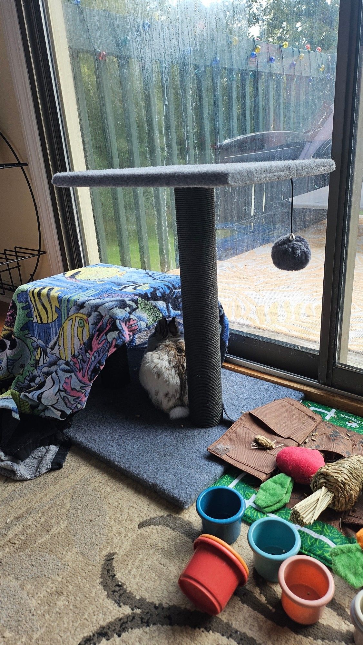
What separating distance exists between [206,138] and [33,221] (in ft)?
4.30

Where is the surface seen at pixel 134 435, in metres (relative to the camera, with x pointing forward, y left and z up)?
(1.46, 0.16, -0.38)

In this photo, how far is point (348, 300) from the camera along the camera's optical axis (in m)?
1.54

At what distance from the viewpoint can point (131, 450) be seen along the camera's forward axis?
1383mm

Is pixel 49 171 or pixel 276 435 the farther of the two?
pixel 49 171

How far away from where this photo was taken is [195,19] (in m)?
1.62

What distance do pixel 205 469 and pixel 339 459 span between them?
394mm

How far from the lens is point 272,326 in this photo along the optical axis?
1809mm

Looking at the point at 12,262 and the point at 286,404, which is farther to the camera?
the point at 12,262

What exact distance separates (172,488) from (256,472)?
250 millimetres

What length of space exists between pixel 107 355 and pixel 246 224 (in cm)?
79

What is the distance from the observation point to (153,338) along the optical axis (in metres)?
1.63

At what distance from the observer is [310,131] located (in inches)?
57.5

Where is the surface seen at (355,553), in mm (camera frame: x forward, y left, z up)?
(997, -401, -532)

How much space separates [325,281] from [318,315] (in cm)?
17

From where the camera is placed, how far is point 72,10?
6.43 ft

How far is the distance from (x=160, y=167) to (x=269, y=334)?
0.85 meters

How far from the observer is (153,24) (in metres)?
1.74

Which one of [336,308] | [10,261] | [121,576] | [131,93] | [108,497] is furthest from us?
[10,261]

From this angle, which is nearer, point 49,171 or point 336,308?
point 336,308

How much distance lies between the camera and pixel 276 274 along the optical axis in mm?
1748

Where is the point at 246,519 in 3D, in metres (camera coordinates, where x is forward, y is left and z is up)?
(1.14, -0.17, -0.52)

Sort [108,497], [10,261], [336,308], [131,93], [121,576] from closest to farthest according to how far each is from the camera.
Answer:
[121,576] → [108,497] → [336,308] → [131,93] → [10,261]
